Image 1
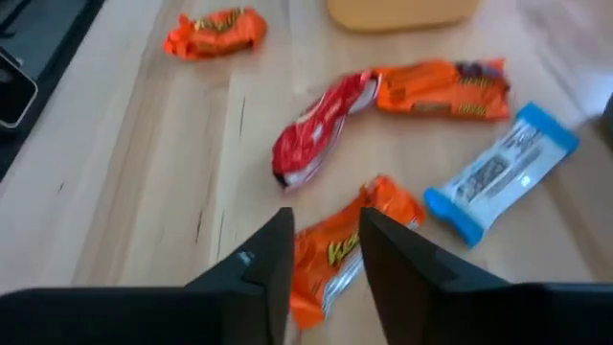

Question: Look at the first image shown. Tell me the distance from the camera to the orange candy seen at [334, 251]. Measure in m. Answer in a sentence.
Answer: Its depth is about 0.135 m.

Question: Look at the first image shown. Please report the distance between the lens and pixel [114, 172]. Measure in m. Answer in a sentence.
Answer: The camera is 0.190 m from pixel [114, 172].

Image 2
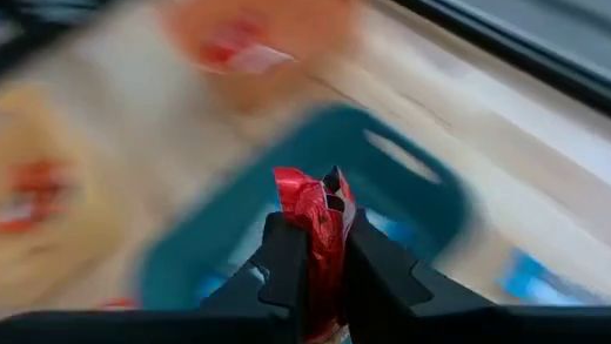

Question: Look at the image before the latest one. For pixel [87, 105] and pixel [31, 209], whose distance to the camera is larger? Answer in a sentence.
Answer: Pixel [87, 105], it's more distant.

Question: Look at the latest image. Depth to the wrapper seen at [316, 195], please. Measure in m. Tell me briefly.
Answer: 0.097 m or so.

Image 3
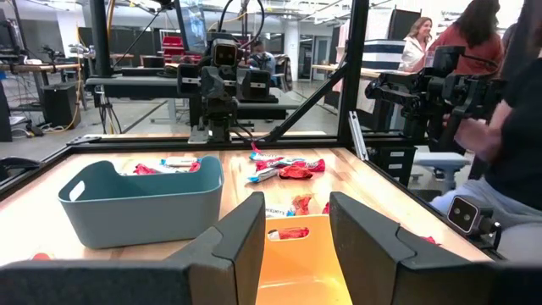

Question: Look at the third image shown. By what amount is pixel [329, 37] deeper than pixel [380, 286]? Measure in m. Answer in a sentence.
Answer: That's about 4.189 m.

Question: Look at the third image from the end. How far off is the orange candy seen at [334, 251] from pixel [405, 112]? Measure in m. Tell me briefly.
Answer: Estimated: 0.106 m.

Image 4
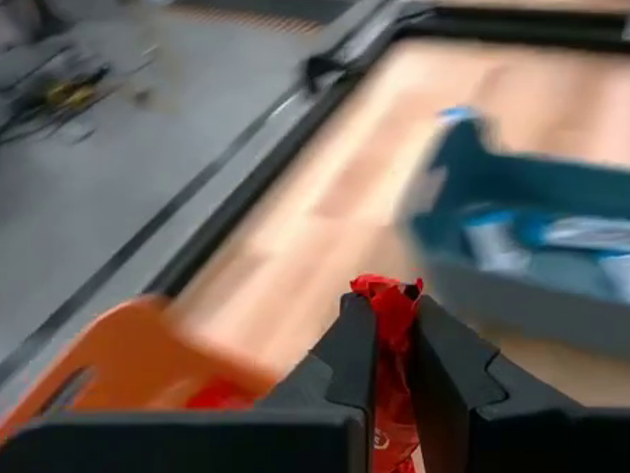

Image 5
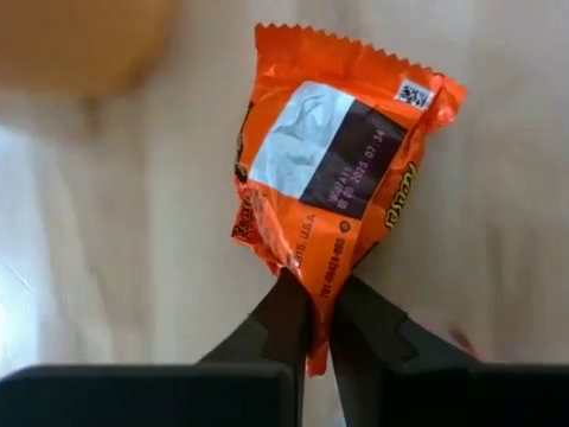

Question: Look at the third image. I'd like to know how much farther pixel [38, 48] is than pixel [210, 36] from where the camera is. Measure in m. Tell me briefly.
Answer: Looks like 3.562 m.

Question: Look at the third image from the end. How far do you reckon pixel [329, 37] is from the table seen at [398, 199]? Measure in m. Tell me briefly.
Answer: Approximately 4.251 m.

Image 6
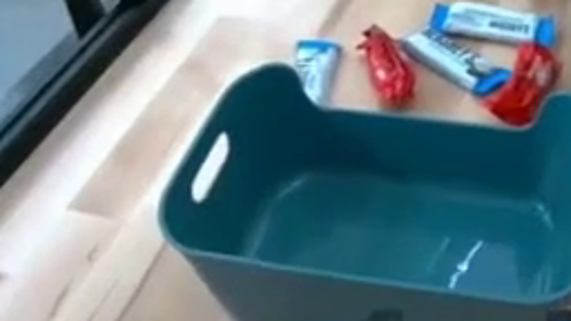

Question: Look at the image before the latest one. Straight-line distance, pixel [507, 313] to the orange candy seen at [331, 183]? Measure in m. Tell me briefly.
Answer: Close to 0.064 m.

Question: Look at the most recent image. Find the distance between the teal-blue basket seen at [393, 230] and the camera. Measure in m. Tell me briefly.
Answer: 0.415 m, roughly.

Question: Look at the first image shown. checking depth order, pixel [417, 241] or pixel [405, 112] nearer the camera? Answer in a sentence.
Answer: The nearer one is pixel [417, 241].

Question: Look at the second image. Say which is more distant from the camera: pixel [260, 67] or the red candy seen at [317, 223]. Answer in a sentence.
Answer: My answer is pixel [260, 67].

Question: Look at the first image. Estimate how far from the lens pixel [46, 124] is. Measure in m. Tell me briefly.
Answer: Maybe 0.219 m.

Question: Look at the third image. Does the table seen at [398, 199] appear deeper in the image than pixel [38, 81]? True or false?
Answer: false

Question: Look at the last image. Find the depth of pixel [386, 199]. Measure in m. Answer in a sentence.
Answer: That's 0.432 m.

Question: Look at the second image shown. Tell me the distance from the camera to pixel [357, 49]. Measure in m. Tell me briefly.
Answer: Depth: 0.410 m.

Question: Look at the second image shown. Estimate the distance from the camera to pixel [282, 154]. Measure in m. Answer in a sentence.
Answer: The camera is 0.292 m from pixel [282, 154].

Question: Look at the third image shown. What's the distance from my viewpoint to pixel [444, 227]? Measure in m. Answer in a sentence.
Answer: It's about 0.431 m away.

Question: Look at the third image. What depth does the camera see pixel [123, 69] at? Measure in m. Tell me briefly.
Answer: 1.132 m.

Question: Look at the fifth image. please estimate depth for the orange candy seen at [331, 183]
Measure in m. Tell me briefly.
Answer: Looks like 0.089 m.

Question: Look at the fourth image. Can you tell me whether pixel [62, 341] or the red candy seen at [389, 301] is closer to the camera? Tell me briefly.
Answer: The red candy seen at [389, 301], I think.

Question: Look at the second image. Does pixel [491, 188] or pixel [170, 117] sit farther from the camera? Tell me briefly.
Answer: Pixel [170, 117], I'd say.

